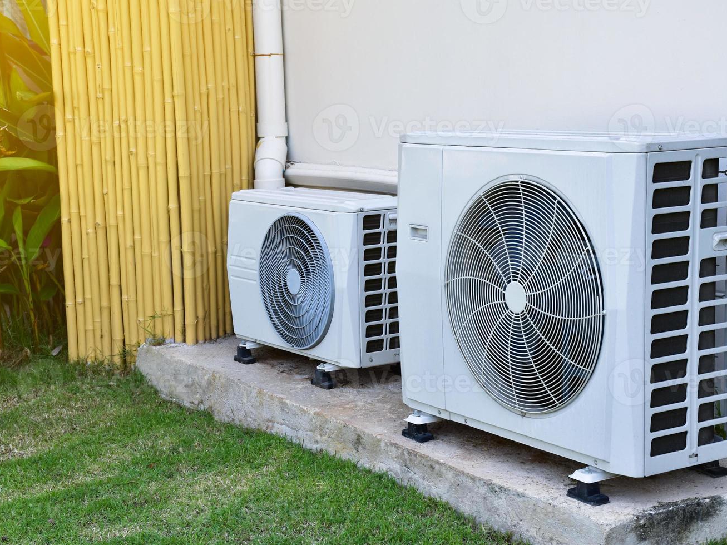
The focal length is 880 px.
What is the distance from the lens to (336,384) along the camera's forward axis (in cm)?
361

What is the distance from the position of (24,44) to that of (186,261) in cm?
152

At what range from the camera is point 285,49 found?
4407mm

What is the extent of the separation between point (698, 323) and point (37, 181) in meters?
3.57

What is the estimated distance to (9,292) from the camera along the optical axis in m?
4.55

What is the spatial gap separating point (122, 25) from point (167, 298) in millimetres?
1287

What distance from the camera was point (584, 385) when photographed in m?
2.35

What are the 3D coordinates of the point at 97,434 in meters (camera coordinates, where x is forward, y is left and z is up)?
(3.63, 1.09, -0.67)

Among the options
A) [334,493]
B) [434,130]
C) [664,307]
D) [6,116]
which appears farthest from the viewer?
[6,116]

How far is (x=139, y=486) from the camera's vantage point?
3080mm

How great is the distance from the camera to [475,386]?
271cm

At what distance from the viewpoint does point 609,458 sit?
91.2 inches

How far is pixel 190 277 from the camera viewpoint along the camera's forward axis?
4194 mm

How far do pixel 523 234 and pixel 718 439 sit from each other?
80 cm

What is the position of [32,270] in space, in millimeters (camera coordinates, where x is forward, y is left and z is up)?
(4639, 1738, 10)

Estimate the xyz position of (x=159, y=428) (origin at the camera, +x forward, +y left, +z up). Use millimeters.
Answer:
(3691, 854, -653)

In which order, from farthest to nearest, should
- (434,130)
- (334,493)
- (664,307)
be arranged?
(434,130) → (334,493) → (664,307)

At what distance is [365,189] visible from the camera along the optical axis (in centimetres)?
395

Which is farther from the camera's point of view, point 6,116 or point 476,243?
point 6,116

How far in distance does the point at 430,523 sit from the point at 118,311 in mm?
2321

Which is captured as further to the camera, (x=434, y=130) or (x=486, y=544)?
(x=434, y=130)

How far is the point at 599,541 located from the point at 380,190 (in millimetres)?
1982

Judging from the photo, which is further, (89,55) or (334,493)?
(89,55)
